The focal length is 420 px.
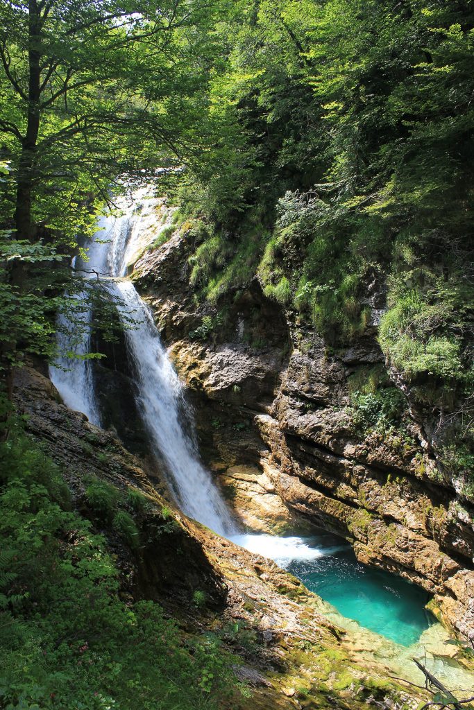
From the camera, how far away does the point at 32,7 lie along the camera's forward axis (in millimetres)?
5262

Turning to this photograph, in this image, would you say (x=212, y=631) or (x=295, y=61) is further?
(x=295, y=61)

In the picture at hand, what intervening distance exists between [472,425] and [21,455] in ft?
23.0

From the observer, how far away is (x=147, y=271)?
14938mm

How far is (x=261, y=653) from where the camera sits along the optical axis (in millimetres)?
5691

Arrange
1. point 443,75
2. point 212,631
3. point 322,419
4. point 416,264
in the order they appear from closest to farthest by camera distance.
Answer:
point 212,631 < point 443,75 < point 416,264 < point 322,419

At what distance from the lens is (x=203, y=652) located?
459cm

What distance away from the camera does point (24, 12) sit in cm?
523

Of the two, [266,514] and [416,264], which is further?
[266,514]

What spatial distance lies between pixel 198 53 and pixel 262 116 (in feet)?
20.4

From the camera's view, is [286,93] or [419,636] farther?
[286,93]

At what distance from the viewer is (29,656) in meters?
2.73

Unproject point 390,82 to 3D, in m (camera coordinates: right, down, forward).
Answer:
(3.19, -5.66, 8.69)

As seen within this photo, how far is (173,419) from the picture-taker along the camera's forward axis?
12492mm

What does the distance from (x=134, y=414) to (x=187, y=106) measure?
25.5 ft

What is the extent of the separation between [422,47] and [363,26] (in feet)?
4.78

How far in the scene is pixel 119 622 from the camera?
375 cm

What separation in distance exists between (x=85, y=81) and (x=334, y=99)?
670 cm

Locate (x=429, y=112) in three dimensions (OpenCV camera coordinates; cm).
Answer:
(371, -468, 807)

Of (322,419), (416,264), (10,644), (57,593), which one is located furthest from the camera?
(322,419)

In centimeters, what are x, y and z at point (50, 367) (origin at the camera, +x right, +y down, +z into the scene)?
(-506, 35, 1134)

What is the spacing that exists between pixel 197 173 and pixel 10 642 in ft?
21.3

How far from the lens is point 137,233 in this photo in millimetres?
17250
